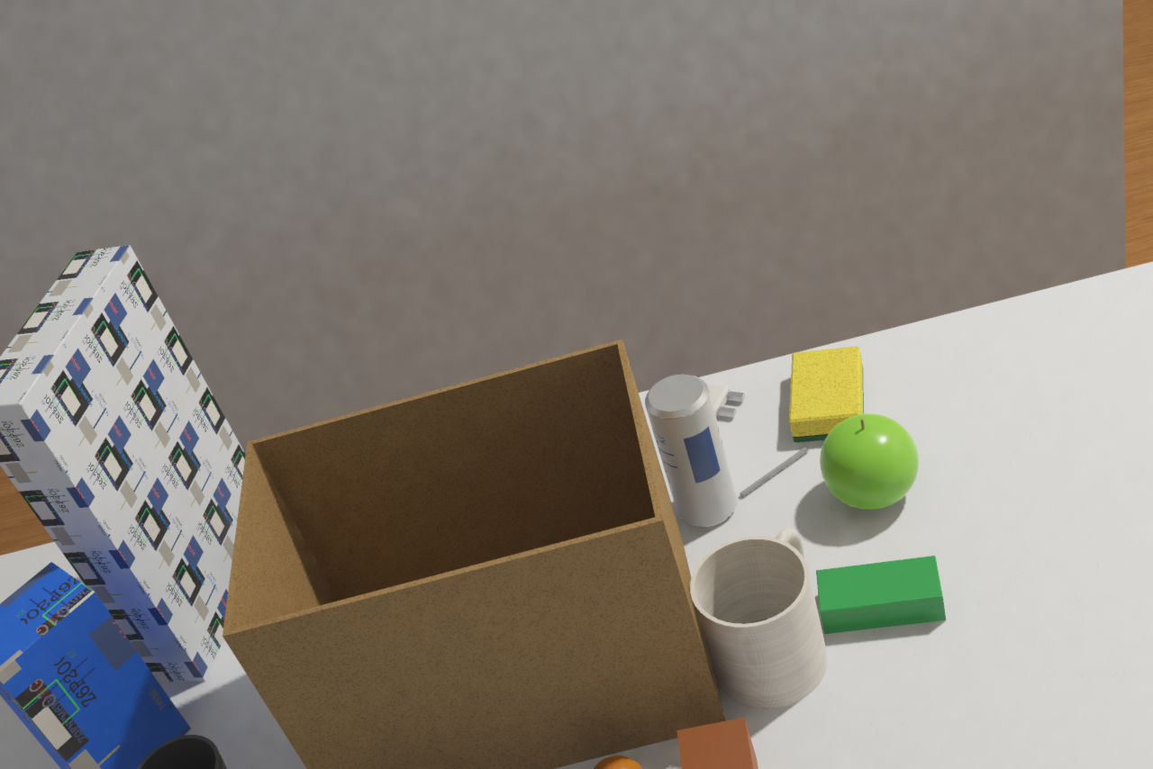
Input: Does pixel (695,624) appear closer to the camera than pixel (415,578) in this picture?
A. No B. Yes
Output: B
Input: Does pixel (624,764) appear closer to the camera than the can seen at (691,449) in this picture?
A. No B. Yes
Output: B
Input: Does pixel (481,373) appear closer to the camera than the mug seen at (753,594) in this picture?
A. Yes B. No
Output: B
